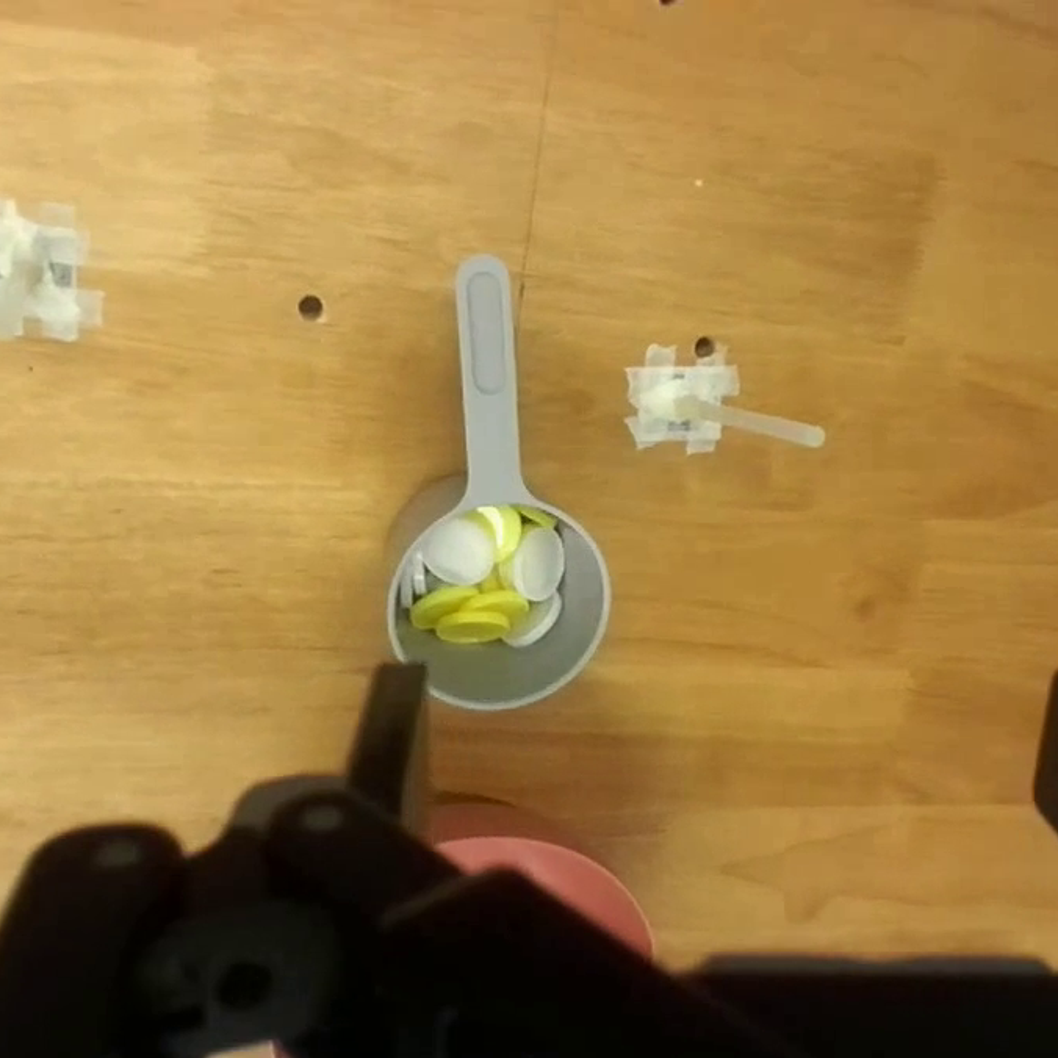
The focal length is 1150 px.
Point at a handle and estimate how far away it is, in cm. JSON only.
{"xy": [498, 487], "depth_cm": 41.4}
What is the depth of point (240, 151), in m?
0.409
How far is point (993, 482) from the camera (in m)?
0.527
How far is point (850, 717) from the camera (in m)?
0.560
